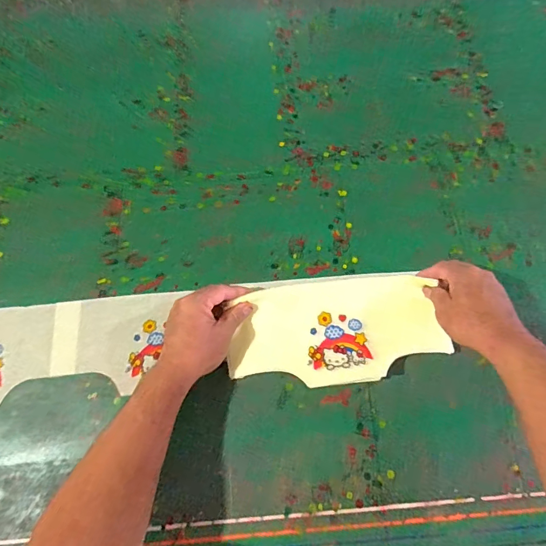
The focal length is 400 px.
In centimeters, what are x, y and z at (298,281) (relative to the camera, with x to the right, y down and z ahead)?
(3.5, 1.2, 55.9)

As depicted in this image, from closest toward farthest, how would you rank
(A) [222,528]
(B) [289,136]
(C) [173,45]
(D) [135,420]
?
(D) [135,420] → (A) [222,528] → (B) [289,136] → (C) [173,45]

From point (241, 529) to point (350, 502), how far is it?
13.3 cm

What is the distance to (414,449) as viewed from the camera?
0.50 metres

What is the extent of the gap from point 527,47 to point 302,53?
1.344 ft

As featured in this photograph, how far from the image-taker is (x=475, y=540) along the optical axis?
46.5 cm

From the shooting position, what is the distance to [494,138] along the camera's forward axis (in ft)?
2.19

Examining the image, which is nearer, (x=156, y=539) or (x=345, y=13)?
(x=156, y=539)

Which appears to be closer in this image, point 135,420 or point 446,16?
point 135,420

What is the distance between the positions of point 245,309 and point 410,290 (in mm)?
224

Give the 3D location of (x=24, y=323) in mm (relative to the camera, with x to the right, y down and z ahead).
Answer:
(-346, 70, 558)

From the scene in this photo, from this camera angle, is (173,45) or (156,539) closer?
(156,539)

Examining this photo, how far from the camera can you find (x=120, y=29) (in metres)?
0.75

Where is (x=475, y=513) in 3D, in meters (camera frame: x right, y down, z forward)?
(0.239, 0.285, 0.475)

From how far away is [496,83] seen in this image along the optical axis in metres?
0.71

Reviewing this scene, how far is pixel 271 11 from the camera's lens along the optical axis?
77.5cm

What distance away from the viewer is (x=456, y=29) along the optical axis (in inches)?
29.46

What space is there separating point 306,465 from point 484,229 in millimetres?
424

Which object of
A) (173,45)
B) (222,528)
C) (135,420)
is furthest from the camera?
(173,45)

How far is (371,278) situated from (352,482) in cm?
25.8

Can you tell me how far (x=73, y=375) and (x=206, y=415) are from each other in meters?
0.19

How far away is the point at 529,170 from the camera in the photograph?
640mm

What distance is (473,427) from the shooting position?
0.51 metres
